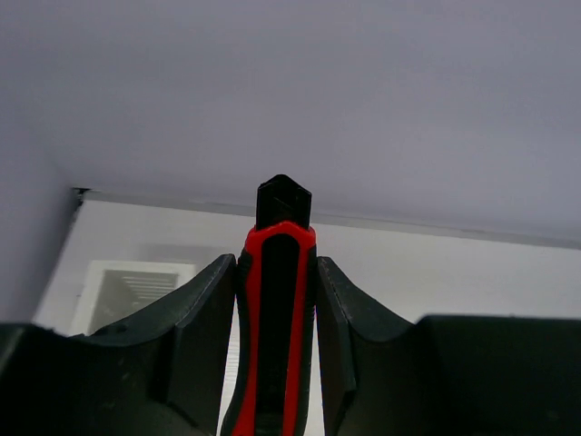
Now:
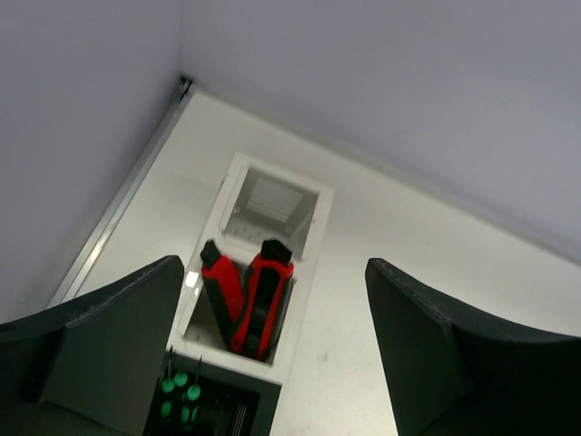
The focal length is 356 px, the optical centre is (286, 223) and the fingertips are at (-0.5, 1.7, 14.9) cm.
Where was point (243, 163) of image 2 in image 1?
[98, 269]
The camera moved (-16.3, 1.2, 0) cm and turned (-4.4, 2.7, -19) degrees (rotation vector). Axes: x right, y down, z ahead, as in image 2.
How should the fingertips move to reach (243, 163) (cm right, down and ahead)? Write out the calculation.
Match in image 1: (98, 269)
Lens distortion: small
With the camera's turn undone = (98, 269) rotated by (4.4, -2.7, 19) degrees = (76, 175)
Parallax in x = 76 − 243 = -167 px
Pixels from centre = 76 − 286 = -210 px
Depth = (focal length × move right − pixels from centre × move ahead) / parallax = (356 × (-16.3) − (-210) × 0) / (-167) = (-5802.8 − 0) / (-167) = -5802.8 / (-167) = 34.7 cm
Right of the camera = (x − centre x) × depth / focal length = (243 − 286) × 34.7 / 356 = -4.2 cm
Down from the camera = (y − centre y) × depth / focal length = (163 − 223) × 34.7 / 356 = -5.8 cm
From the fingertips = (right, down, depth) − fingertips = (-4.2, -5.8, 34.7) − (-0.5, 1.7, 14.9) = (-3.7, -7.5, 19.8) cm
Between the fingers? no
